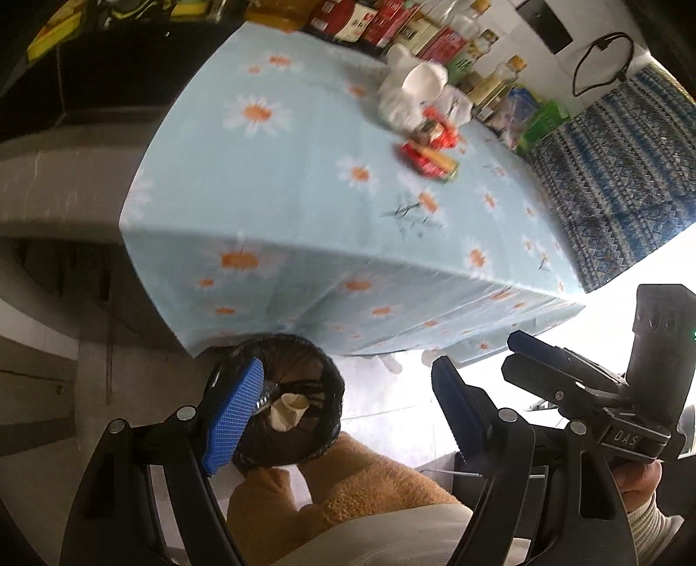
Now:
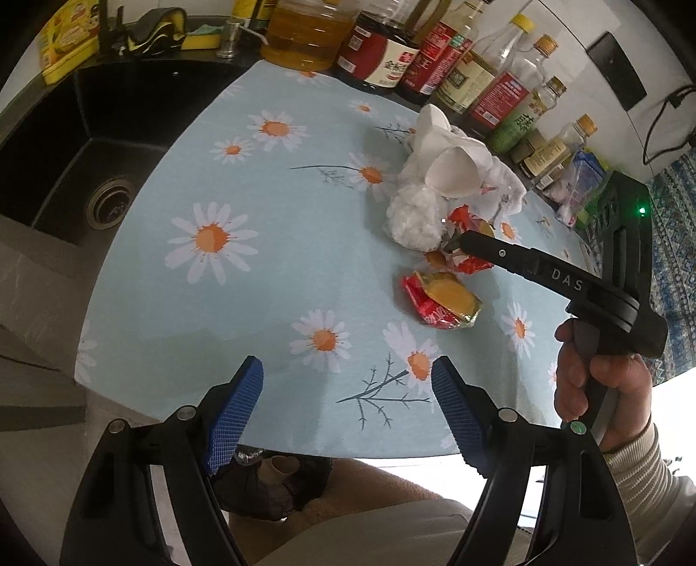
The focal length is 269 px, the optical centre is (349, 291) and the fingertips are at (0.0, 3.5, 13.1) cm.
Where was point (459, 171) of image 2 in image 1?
[426, 81]
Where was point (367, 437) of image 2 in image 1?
[408, 245]
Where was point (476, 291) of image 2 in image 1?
[452, 158]
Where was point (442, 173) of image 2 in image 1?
[414, 82]
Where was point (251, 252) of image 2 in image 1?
[291, 121]
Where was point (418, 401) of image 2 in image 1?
[435, 226]
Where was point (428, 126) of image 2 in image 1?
[399, 54]
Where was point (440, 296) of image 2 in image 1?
[429, 155]
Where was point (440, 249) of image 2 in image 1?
[420, 129]
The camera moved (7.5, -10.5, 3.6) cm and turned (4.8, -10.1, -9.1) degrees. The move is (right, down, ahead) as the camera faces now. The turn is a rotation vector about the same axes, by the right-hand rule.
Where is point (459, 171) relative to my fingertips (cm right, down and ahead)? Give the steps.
Same point in image 1: (426, 81)
Lens distortion: too large to triangulate
Depth: about 19.1 cm
Right of the camera: about 9.0 cm
Down from the camera: about -9.8 cm
Offset = (right, down, depth) - fingertips = (9.0, -9.8, 19.1) - (0.0, 3.5, 13.1) = (9.0, -13.3, 6.0) cm
If I closed now, would that point be between the fingertips? no
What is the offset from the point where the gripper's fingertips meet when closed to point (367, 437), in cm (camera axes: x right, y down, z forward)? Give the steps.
Same point in image 1: (408, 245)
Lens distortion: too large to triangulate
Depth: about 15.9 cm
Right of the camera: about 1.2 cm
Down from the camera: about 9.7 cm
Offset = (right, down, depth) - fingertips = (1.2, 9.7, 15.9) - (0.0, 3.5, 13.1) = (1.2, 6.2, 2.8) cm
If I closed now, would that point be between the fingertips? no
